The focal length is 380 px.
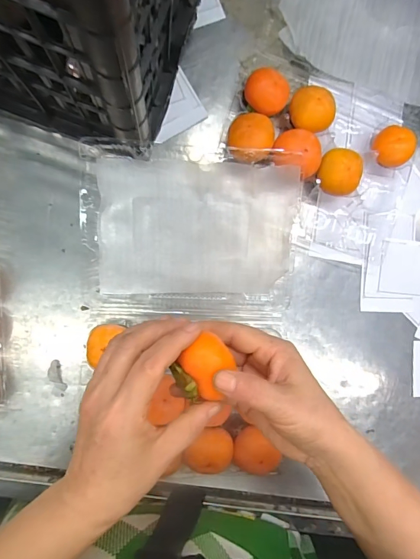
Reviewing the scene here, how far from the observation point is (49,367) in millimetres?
422

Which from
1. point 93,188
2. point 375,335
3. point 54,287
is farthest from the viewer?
point 375,335

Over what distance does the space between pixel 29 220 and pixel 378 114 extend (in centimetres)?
41.6

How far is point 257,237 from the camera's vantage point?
413mm

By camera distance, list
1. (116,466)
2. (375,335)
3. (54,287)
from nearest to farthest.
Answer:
(116,466)
(54,287)
(375,335)

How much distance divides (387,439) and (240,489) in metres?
0.19

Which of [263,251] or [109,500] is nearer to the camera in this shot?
[109,500]

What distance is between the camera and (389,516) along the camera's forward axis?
27.0cm

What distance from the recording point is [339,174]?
419 millimetres

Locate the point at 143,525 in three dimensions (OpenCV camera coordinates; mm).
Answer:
(-57, 212, 331)

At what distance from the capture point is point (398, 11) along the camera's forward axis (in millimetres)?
460

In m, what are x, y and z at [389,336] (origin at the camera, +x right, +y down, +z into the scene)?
(0.223, 0.071, 0.478)

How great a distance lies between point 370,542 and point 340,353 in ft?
0.72

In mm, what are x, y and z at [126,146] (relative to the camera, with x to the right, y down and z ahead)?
(-82, -132, 381)

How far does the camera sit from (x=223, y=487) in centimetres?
45.0

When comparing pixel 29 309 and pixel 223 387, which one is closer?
pixel 223 387

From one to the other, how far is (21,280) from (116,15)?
0.31 meters

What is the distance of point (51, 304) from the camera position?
42.8 cm

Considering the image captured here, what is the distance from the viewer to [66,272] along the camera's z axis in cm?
43.2

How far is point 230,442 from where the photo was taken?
1.354ft

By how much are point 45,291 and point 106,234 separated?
9.9 centimetres

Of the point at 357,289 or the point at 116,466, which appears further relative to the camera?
the point at 357,289

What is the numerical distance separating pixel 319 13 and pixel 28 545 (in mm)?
569
